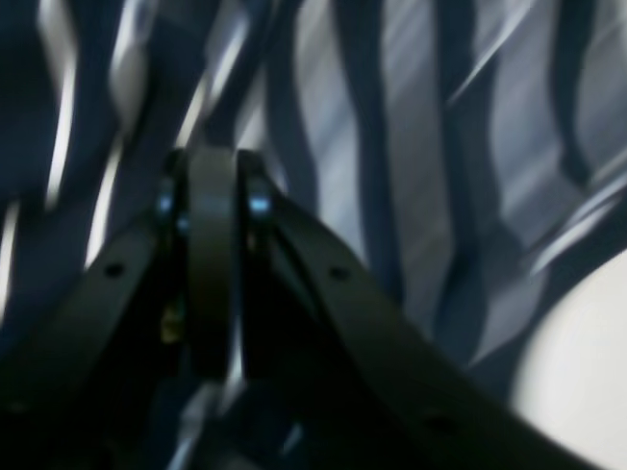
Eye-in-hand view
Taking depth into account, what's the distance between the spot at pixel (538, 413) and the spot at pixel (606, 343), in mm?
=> 33 mm or so.
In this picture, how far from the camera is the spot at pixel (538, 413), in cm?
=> Around 20.0 cm.
